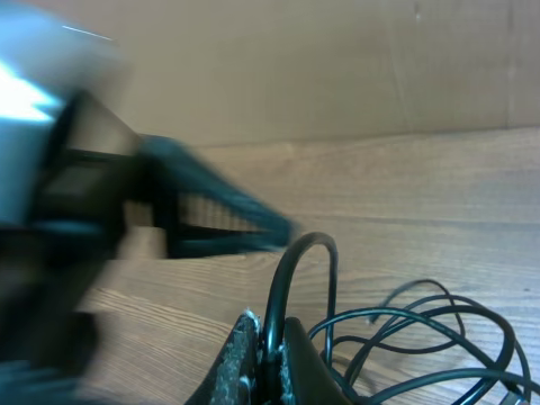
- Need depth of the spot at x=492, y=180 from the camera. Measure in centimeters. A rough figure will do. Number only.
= 52
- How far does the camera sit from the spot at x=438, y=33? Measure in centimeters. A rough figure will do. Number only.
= 45
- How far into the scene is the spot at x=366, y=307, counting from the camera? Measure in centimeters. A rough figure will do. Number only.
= 52
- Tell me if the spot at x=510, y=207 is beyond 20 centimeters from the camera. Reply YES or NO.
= YES
